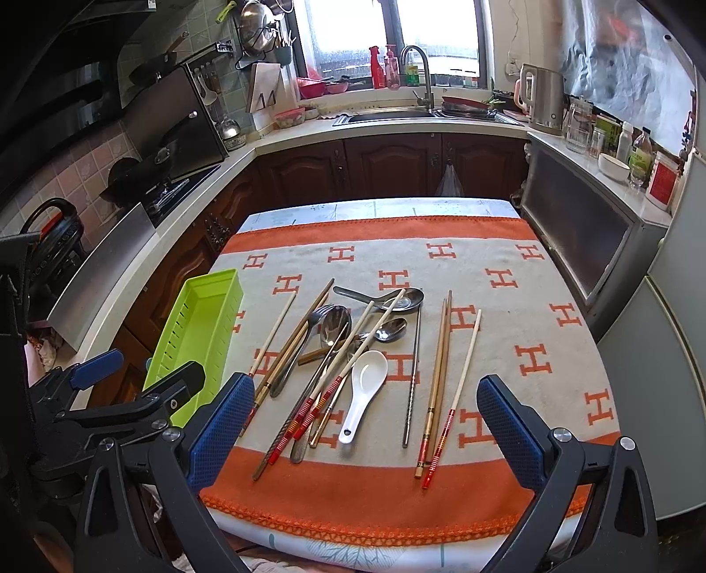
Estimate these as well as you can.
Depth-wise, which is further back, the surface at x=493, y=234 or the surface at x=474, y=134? surface at x=474, y=134
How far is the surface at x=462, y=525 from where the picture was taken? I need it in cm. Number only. 18.1
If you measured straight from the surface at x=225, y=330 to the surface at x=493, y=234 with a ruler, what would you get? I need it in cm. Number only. 49.8
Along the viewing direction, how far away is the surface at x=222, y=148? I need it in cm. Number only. 78.7
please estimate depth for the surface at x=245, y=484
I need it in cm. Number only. 22.9
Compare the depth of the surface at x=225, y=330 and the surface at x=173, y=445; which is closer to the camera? surface at x=173, y=445
